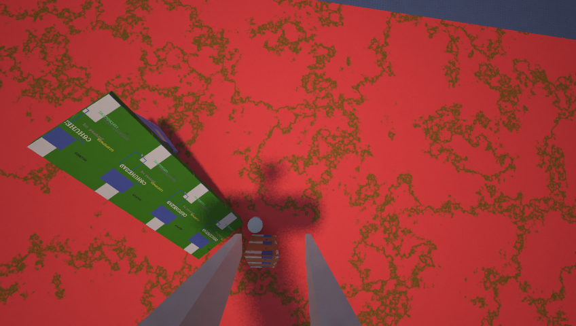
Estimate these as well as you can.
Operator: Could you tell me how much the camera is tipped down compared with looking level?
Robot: roughly 82°
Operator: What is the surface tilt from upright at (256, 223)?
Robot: roughly 90°
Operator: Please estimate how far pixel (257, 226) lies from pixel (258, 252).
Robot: roughly 10 cm
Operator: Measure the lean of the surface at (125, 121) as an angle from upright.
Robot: roughly 50°
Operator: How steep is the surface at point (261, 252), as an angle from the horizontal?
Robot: roughly 89°
